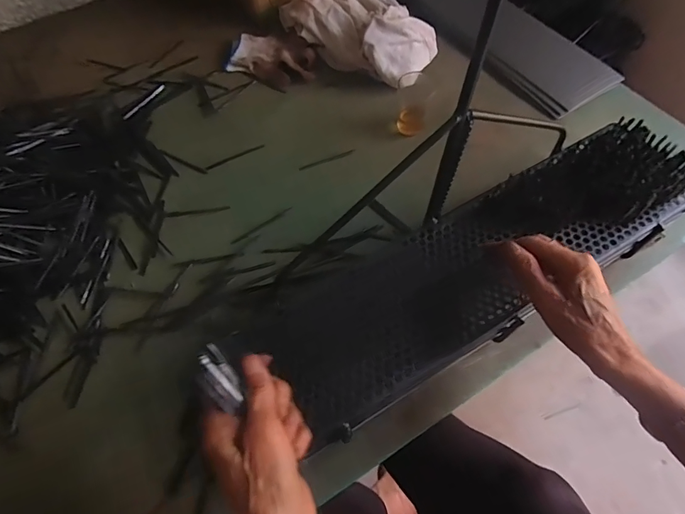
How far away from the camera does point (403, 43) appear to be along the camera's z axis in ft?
2.21

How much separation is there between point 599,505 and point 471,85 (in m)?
1.00

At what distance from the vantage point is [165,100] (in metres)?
0.71

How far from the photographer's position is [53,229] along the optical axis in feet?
1.91

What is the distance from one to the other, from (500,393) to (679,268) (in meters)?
0.69

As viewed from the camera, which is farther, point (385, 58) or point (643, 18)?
point (643, 18)

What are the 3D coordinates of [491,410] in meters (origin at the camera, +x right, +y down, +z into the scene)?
(0.364, 0.373, 1.003)

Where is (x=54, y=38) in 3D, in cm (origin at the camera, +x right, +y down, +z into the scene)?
(-52.8, -40.1, 75.5)

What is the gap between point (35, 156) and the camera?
597mm

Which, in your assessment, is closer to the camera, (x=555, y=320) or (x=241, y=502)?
(x=241, y=502)

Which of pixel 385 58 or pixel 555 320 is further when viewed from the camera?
pixel 385 58

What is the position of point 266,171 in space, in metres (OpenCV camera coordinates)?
(-0.120, -0.133, 0.645)

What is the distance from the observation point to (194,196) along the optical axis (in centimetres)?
61.8

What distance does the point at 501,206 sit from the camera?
0.48 meters

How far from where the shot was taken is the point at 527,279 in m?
0.37

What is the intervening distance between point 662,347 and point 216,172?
124.0cm

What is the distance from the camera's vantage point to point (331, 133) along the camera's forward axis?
0.68 meters

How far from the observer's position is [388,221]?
58.8 centimetres

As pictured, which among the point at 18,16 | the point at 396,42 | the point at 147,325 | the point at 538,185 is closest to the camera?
the point at 538,185

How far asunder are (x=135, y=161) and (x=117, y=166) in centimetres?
2.6

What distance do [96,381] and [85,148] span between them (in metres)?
0.36

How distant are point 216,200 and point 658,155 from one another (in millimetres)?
583

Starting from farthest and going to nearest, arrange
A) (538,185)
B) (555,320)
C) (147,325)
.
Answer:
1. (147,325)
2. (538,185)
3. (555,320)
